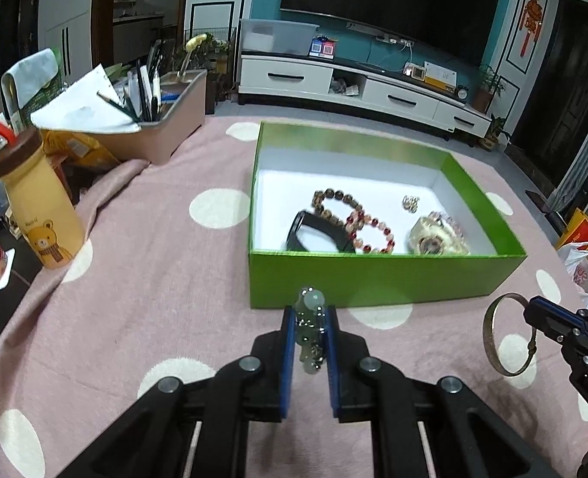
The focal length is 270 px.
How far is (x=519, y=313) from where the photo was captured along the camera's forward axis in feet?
0.781

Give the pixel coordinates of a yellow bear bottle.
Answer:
[43, 205]

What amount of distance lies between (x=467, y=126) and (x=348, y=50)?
116.5cm

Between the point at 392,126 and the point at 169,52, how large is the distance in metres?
1.809

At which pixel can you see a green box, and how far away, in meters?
(373, 276), 0.191 meters

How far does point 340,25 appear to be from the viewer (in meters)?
1.478

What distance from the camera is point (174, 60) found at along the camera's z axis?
1402 millimetres

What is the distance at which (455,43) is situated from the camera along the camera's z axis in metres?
1.400

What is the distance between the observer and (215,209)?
0.963ft

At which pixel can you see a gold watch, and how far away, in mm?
[434,239], 252 mm

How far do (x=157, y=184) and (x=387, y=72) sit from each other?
1.870 m

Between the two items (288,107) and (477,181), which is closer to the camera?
(477,181)

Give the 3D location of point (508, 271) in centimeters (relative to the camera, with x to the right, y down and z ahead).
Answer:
(23.0, 3.4, 21.5)

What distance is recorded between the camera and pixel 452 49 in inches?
57.04

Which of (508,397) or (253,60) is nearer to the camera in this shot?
(508,397)

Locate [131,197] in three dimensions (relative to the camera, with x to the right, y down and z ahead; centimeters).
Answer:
(-20.8, -5.4, 29.0)

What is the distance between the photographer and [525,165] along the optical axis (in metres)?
1.896

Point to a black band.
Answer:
[317,235]

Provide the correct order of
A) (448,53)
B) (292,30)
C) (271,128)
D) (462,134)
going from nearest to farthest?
(271,128) → (292,30) → (448,53) → (462,134)

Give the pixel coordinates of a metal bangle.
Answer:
(489, 339)

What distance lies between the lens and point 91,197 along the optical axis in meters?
0.261

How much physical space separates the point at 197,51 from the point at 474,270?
196.9 centimetres

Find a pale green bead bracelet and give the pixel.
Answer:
[311, 330]
